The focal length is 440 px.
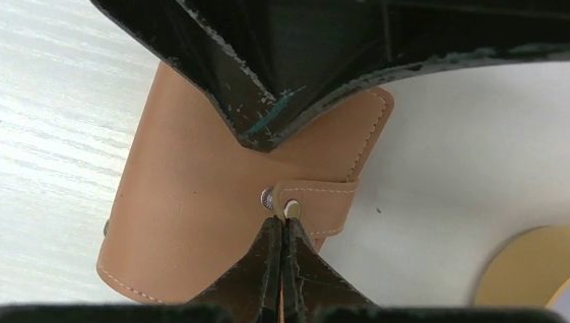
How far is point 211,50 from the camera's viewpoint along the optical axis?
0.108 m

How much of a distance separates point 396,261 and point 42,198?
0.467 ft

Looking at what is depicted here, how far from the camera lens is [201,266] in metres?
0.154

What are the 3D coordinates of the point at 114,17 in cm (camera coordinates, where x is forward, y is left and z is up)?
(9.2, 3.5, 3.0)

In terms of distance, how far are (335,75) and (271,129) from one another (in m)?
0.037

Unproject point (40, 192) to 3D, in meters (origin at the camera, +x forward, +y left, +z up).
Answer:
(0.162, 0.091, -0.012)

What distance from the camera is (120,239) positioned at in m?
0.150

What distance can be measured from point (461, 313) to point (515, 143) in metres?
0.174

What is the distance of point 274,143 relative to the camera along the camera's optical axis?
0.132 metres

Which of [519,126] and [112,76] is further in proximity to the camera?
[519,126]

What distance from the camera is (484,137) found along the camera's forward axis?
182mm

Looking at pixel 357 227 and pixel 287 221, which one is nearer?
pixel 287 221

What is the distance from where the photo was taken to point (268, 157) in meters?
0.151

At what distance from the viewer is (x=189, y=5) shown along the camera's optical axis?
0.269ft

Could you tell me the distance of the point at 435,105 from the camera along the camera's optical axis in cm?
17.7

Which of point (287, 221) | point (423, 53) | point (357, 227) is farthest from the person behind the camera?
point (357, 227)

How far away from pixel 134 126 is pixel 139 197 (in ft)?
0.098

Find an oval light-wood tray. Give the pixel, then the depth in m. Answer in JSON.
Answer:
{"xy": [559, 245], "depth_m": 0.168}
